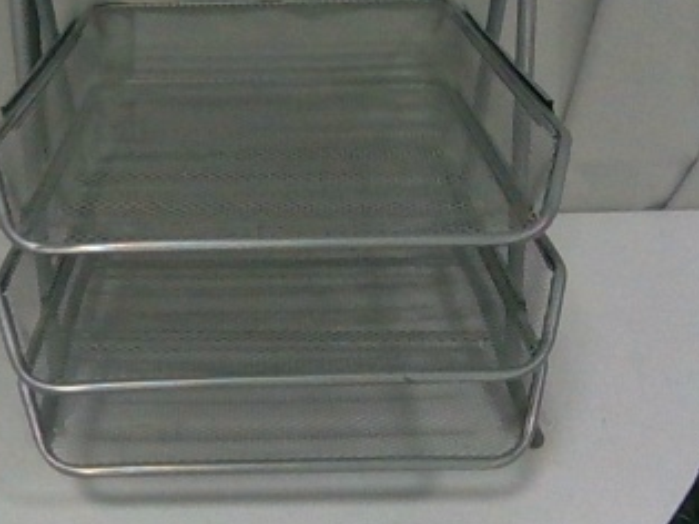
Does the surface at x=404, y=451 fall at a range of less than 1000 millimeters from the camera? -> yes
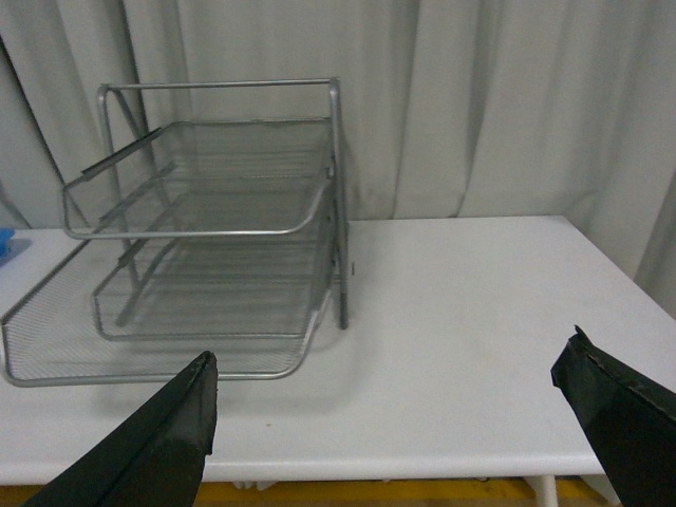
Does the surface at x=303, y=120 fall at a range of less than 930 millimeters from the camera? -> yes
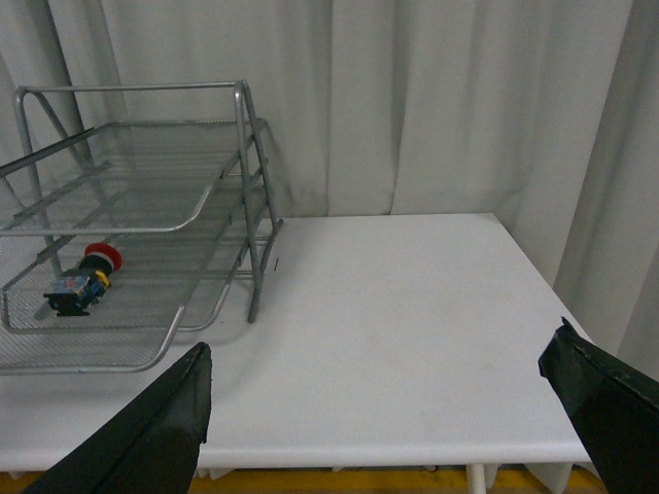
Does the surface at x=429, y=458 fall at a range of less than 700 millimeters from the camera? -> yes
